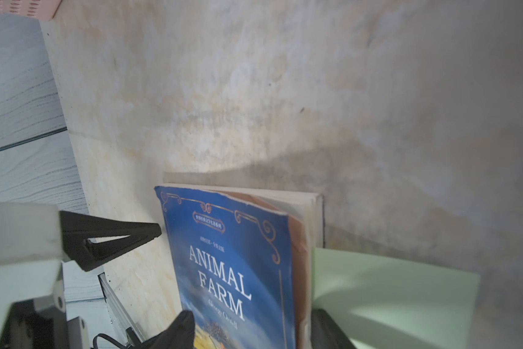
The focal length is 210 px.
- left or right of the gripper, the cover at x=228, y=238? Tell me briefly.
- Left!
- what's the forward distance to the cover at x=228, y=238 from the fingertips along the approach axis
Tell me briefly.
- 3.9 cm along the approach axis.
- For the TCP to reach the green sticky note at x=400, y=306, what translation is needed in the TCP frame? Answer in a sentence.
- The green sticky note at x=400, y=306 is 5.5 cm to the right, 1.8 cm up and 1.1 cm back.
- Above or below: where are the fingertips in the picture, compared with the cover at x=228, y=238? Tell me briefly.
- The fingertips appear below the cover at x=228, y=238 in the picture.
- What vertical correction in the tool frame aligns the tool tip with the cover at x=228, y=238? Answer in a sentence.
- You need 0.8 cm up.
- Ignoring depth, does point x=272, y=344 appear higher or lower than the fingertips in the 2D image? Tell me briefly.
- Point x=272, y=344 is lower in the 2D image.
